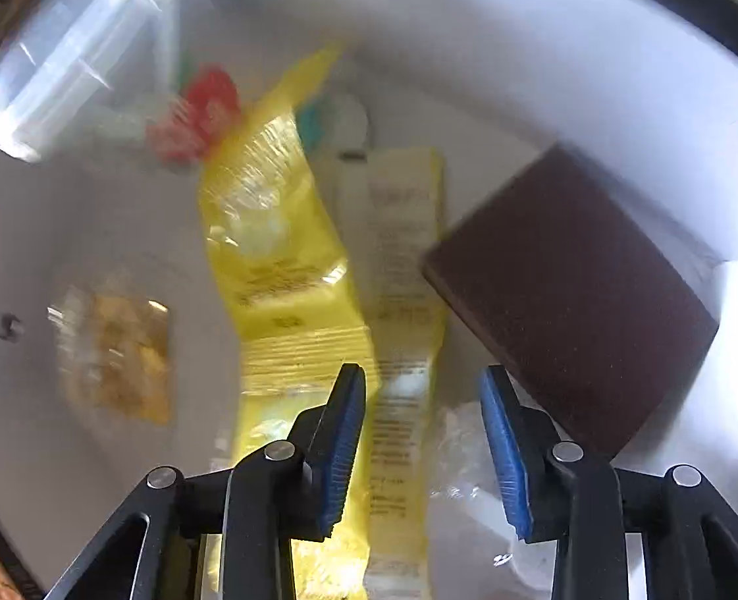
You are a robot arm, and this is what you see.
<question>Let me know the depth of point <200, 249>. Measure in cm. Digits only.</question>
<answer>20.8</answer>
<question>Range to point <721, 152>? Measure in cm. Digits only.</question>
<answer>7.9</answer>
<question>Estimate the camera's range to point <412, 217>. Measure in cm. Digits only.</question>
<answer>16.5</answer>
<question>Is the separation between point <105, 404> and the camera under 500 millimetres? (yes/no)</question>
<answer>yes</answer>
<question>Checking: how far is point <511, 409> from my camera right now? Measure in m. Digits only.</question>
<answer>0.089</answer>
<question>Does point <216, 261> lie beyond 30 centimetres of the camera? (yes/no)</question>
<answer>no</answer>
